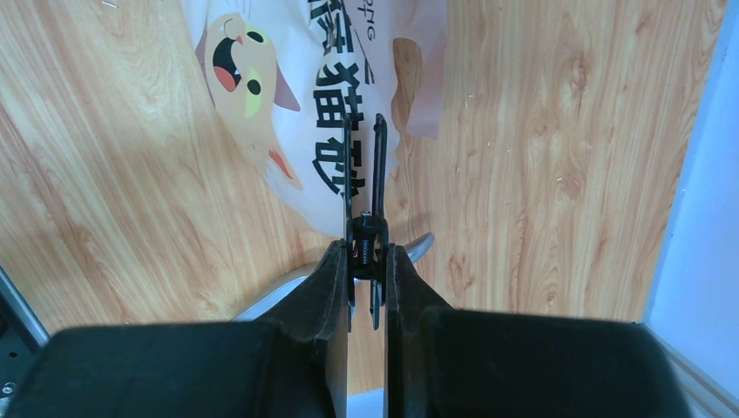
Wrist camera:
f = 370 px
Give me the depth of pixel (82,312). Tell me briefly.
=> 0.363 metres or so.
Pixel (415,245) and pixel (343,284): which of them is farther from the lens? Answer in a sentence.
=> That's pixel (415,245).
Please compare pixel (584,151) and pixel (582,279) and say which is nearer to the camera. Answer in a sentence.
=> It's pixel (584,151).
Depth reading at pixel (644,217)? Tell me briefly.
=> Looks like 0.454 metres.
What's the range from the camera to pixel (555,249)? Tell me briefly.
=> Somewhere near 0.448 metres.
